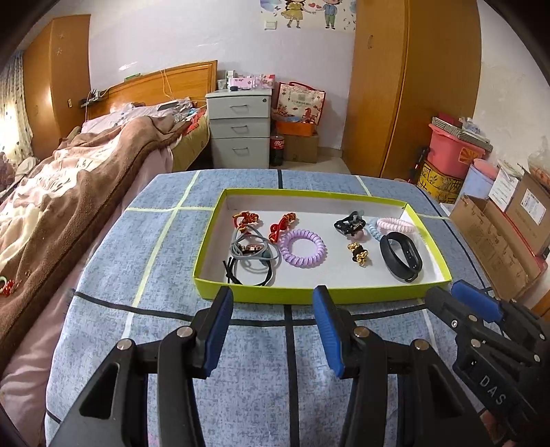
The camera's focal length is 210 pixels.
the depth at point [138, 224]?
About 10.4 in.
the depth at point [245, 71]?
About 49.4 in.
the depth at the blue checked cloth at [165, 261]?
About 8.6 in.
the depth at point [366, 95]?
About 39.5 in.
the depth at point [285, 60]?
About 46.6 in.
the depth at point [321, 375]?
About 5.6 in.
